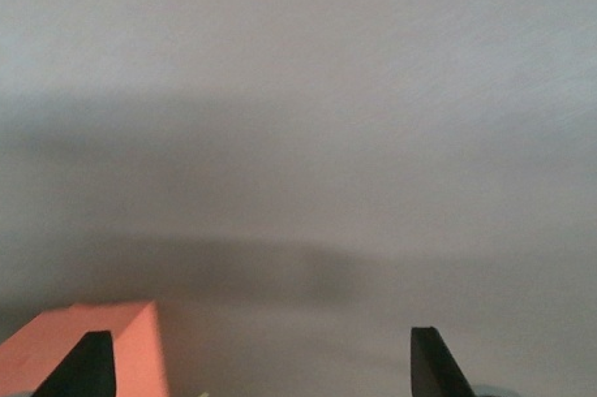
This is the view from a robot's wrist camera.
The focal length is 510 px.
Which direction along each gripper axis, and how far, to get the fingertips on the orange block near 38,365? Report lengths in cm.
Move the gripper 10.2 cm left, 4.0 cm down and 5.3 cm forward.

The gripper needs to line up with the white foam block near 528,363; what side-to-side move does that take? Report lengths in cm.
I don't see the white foam block anywhere in the frame.

